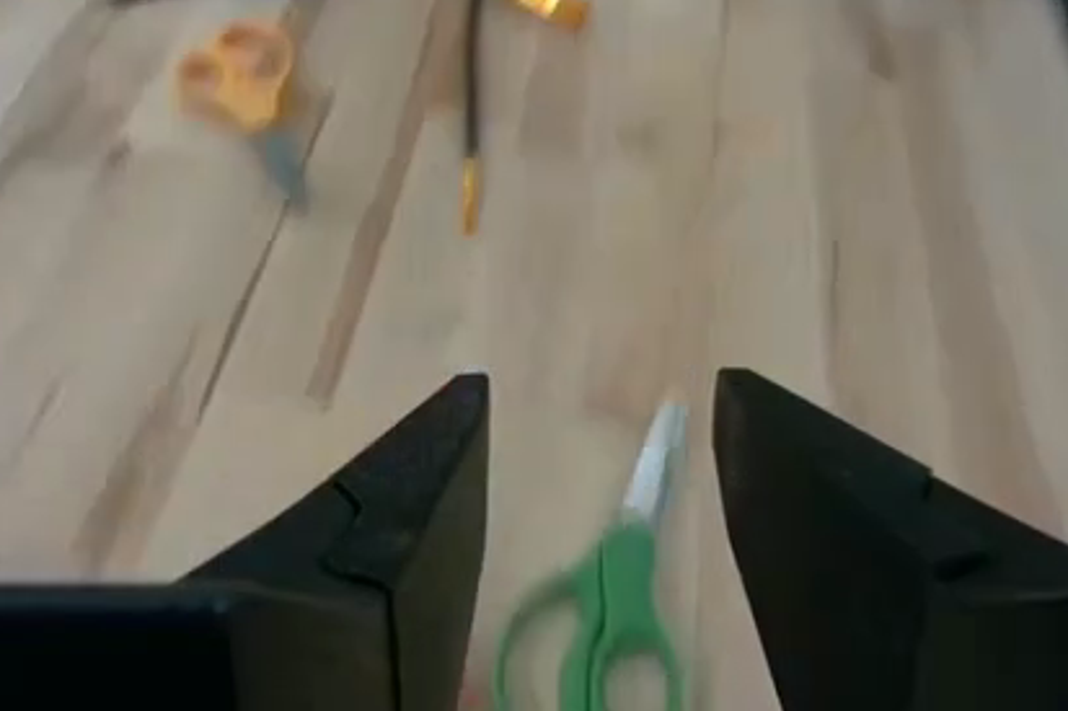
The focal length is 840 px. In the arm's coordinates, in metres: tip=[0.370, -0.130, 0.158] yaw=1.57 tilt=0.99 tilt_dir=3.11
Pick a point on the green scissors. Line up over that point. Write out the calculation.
Green scissors: at (596, 601)
Where the gripper would land: (538, 669)
Offset right in the image ~ 0.018 m
Offset up in the image ~ 0.019 m
Image right, in the arm's axes = (cos(yaw), sin(yaw)) = (cos(1.57), sin(1.57)) = (0.001, 1.000)
Image up, in the arm's axes = (-sin(yaw), cos(yaw)) = (-1.000, 0.001)
Move = offset right * image right + offset up * image up = 0.018 * (0.001, 1.000) + 0.019 * (-1.000, 0.001) = (-0.019, 0.018) m
Goal = tip + move = (0.370, -0.130) + (-0.019, 0.018) = (0.351, -0.112) m
Distance to move = sqrt((-0.019)**2 + 0.018**2) = 0.026 m
Lined up before the move (within 0.02 m)? 0.026 >= 0.02, so no
